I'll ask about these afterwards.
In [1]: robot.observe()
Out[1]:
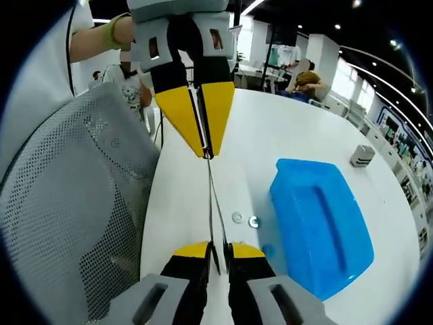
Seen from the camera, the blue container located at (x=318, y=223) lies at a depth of 159mm.
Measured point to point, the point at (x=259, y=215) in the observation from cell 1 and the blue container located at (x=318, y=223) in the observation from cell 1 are 94mm apart.
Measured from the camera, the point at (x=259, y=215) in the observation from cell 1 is 170mm away.
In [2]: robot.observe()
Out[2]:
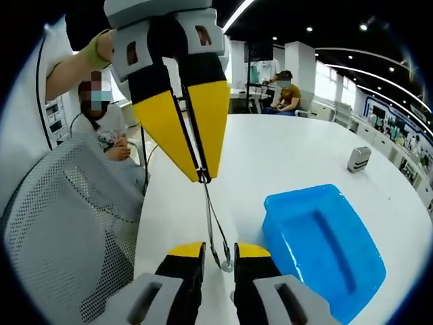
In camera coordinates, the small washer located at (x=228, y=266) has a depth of 130mm.
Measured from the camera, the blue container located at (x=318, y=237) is 146mm away.
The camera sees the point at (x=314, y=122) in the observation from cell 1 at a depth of 428mm.
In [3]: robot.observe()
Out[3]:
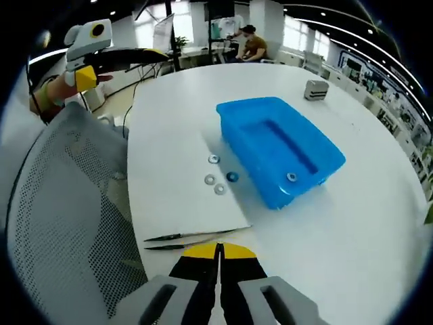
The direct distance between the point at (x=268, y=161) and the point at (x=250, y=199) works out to 65mm.
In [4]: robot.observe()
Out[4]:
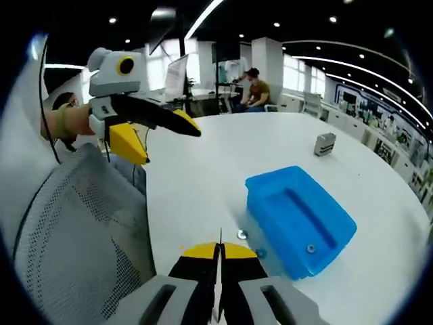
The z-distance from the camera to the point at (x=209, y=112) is 2585mm.
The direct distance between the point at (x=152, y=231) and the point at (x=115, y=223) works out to 62mm.
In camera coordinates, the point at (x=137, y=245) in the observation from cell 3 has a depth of 134mm.
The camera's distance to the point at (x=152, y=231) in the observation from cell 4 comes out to 195mm.
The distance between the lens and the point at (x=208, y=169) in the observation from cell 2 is 67mm.
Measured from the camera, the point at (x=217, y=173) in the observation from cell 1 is 215mm away.
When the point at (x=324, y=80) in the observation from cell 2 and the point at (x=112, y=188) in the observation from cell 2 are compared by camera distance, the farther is the point at (x=324, y=80) in the observation from cell 2.
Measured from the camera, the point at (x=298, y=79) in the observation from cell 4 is 3730mm away.
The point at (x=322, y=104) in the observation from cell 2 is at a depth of 2115mm.
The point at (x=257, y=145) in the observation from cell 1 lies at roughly 272mm from the camera.
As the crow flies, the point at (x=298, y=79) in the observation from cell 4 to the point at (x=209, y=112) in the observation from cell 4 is 3903mm.
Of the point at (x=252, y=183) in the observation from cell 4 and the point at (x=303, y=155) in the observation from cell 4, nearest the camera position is the point at (x=252, y=183) in the observation from cell 4.
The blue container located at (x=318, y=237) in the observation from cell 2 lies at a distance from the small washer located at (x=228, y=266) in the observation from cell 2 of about 128mm.
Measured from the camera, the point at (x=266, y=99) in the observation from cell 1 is 522mm away.
